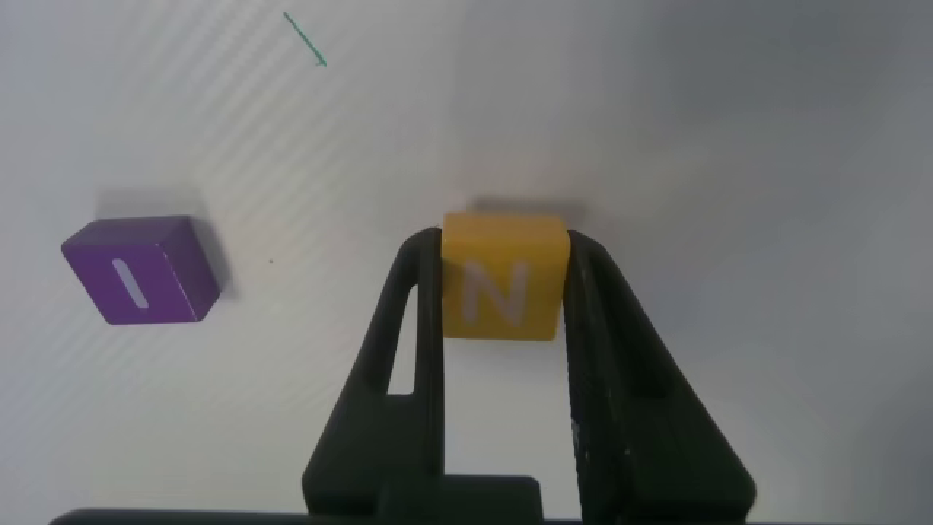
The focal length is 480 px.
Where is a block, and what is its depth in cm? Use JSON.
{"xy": [137, 261], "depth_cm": 13.1}
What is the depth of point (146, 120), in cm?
12.3
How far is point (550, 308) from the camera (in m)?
0.119
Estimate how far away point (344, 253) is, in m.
0.146
